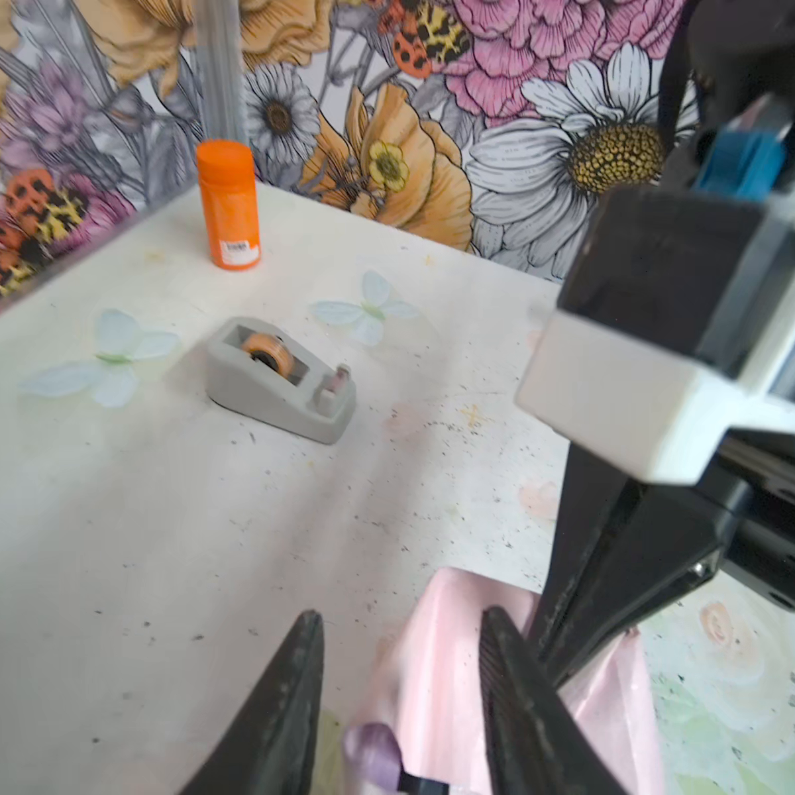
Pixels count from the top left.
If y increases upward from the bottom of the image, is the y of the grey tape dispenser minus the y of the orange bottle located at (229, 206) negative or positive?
negative
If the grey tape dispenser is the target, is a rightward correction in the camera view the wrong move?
yes
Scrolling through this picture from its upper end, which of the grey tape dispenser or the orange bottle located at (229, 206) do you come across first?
the orange bottle
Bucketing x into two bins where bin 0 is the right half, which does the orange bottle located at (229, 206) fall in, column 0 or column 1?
column 1
